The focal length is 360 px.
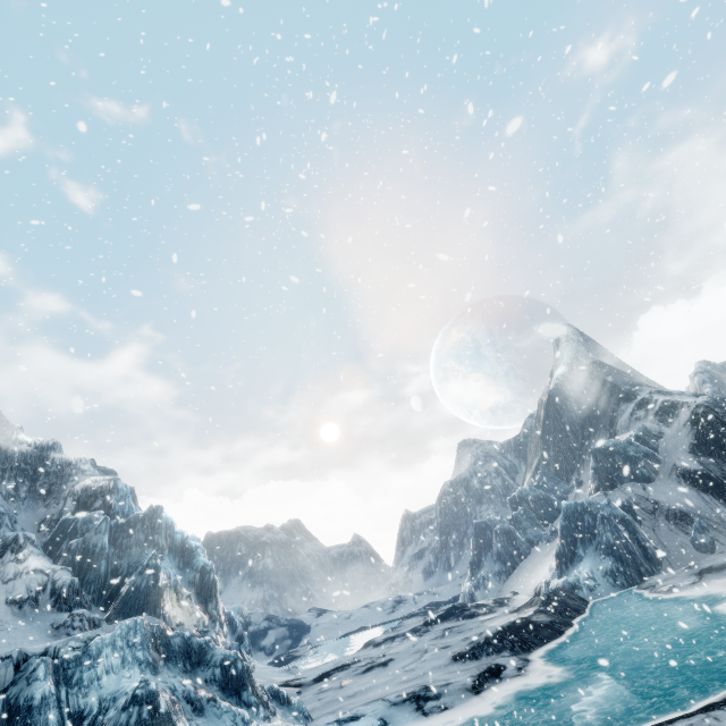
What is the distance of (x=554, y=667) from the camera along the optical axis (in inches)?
526

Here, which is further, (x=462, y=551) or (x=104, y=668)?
(x=462, y=551)

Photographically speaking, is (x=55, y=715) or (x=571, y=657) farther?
(x=571, y=657)

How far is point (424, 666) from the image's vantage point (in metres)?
17.7

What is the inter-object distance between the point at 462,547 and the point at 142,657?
252 feet

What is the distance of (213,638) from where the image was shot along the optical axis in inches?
667

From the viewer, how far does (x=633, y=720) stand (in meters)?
8.69

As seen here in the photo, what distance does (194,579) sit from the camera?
29781mm

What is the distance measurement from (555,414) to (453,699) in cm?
4923

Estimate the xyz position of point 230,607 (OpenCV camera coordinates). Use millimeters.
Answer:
(-12378, 22897, 34000)

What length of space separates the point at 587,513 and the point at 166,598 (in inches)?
1288

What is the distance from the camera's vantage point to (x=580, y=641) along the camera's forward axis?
1608 cm

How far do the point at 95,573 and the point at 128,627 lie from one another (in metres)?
16.1

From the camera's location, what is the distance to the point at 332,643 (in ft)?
153

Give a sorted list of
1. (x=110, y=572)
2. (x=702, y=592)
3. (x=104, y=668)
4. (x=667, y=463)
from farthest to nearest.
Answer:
(x=667, y=463), (x=110, y=572), (x=702, y=592), (x=104, y=668)

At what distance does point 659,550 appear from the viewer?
996 inches

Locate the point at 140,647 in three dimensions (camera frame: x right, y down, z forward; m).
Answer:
(-8.13, 10.37, 13.24)

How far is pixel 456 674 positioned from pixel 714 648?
8.92 m

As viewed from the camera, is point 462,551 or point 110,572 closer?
point 110,572

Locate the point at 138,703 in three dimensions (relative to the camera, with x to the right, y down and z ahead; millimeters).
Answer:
(-6442, 9801, 10438)

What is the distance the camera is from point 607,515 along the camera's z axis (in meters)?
28.0

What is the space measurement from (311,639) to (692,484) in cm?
5055

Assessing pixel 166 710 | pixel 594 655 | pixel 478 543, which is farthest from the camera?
pixel 478 543
